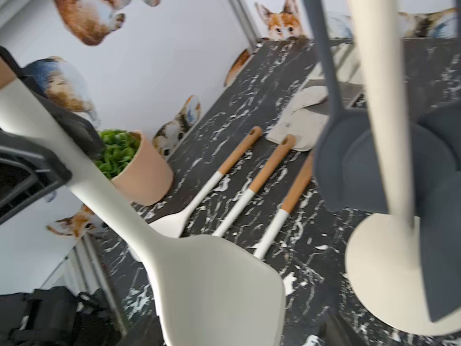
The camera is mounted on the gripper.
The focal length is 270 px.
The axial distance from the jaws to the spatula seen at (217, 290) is 0.064 metres.
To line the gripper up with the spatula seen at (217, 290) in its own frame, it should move 0.017 metres left and 0.055 metres down.
